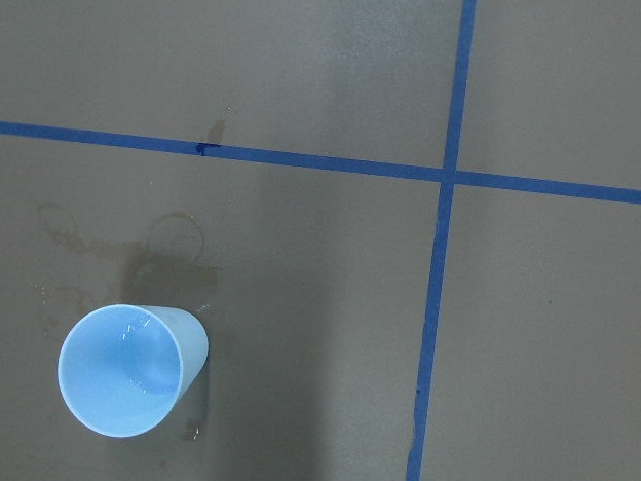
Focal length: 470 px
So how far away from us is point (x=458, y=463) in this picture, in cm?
34.8 centimeters
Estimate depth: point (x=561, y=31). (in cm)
34.7 centimeters
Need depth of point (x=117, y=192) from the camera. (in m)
0.368 meters
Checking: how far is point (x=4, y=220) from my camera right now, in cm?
37.4 centimeters
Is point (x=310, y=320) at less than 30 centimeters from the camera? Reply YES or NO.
NO
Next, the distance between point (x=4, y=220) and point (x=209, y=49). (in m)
0.210 meters
